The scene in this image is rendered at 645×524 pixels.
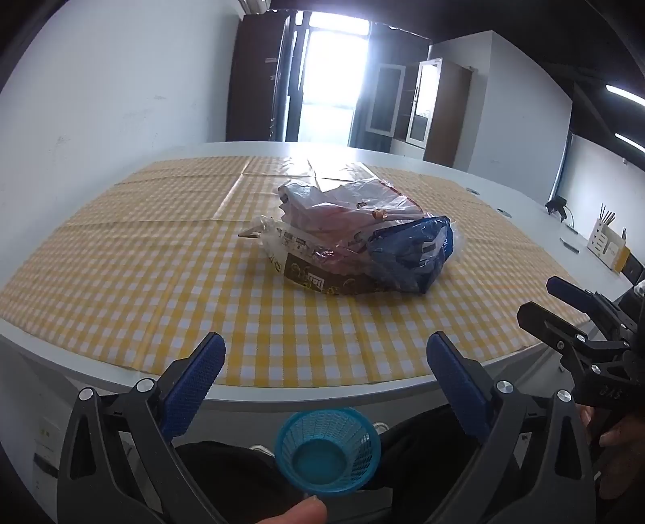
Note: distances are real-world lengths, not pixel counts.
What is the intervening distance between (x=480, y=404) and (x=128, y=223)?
0.49 meters

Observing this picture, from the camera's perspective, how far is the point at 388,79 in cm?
250.9

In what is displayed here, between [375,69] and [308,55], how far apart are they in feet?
3.17

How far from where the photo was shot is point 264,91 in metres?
1.88

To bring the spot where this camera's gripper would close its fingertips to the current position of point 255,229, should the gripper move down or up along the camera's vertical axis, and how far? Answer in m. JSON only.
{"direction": "up", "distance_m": 0.083}

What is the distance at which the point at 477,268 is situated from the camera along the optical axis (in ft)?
1.13

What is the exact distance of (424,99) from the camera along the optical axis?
7.173ft

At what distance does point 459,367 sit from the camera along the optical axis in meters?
0.08

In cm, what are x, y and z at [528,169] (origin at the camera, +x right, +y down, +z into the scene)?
(248.3, -119.4, 209.4)

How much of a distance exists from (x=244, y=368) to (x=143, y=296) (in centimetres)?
14.4

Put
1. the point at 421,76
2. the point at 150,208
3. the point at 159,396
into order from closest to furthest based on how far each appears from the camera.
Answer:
the point at 159,396 < the point at 150,208 < the point at 421,76

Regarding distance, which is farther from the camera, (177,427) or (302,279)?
(302,279)

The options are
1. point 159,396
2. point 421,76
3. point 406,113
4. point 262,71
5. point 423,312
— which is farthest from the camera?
point 406,113

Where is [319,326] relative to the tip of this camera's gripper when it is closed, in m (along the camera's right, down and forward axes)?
(-0.005, 0.018, 0.090)

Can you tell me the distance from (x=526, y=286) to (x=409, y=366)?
0.30 meters

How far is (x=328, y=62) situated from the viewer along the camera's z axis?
2626 mm

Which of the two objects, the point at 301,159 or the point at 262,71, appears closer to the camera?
the point at 301,159

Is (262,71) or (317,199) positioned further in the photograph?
(262,71)

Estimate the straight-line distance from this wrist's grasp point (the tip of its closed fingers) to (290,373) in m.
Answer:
0.07

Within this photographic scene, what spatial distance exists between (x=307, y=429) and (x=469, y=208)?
82.9 cm

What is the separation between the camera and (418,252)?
0.24m

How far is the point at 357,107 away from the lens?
9.405ft

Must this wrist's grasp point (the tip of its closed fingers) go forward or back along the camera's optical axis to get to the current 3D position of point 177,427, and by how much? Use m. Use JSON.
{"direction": "back", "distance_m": 0.069}

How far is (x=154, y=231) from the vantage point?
1.035ft

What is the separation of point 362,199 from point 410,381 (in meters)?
0.22

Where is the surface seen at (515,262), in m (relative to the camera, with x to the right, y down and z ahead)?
(0.378, -0.011, 0.389)

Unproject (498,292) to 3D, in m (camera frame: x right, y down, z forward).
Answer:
(0.252, 0.037, 0.297)
